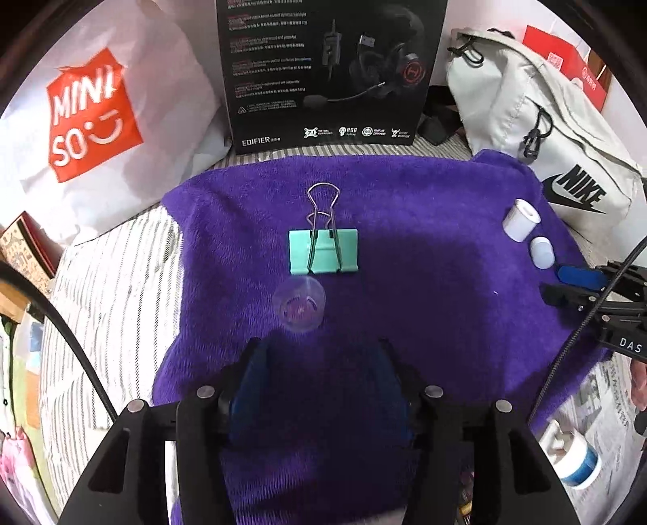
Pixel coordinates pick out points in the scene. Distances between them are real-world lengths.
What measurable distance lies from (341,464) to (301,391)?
4.3 centimetres

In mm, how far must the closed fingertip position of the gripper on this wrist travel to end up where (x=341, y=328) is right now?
16

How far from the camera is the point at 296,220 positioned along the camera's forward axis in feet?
0.56

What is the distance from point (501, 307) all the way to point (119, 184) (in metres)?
0.31

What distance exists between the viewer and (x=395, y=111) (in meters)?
0.21

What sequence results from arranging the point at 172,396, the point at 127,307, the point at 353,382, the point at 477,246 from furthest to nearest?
the point at 477,246
the point at 127,307
the point at 353,382
the point at 172,396

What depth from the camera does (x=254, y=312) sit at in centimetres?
13.0

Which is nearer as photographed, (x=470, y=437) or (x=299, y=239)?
(x=470, y=437)

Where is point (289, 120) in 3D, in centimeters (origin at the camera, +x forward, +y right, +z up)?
(20.8, -3.0, 15.9)

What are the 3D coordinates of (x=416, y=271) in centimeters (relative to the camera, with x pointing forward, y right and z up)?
(15.8, 6.5, 0.6)

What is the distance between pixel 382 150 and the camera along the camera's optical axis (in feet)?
0.81

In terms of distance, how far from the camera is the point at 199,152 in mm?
191

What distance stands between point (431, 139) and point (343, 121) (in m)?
0.14

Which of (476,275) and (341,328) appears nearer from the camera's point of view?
(341,328)

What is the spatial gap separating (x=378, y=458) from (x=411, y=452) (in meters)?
0.02

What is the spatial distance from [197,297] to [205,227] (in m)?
0.05

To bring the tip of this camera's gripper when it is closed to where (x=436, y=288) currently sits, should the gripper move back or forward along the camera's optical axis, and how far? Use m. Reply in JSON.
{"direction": "forward", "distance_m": 0.021}

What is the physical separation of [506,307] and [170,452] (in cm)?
23.9

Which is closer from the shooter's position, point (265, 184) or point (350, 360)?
point (350, 360)

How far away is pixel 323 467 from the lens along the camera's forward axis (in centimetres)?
9.5

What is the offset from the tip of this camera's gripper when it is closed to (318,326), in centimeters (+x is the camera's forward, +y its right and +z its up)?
(0.5, -0.1, 0.9)

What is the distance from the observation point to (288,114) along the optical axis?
20.2 centimetres

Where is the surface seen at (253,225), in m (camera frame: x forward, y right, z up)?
(0.160, -0.044, 0.037)

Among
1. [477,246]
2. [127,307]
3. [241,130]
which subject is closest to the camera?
[127,307]

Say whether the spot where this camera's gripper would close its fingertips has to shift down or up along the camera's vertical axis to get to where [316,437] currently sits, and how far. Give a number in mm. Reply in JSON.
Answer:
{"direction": "down", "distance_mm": 41}

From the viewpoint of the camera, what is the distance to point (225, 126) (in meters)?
0.20

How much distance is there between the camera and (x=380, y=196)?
7.29 inches
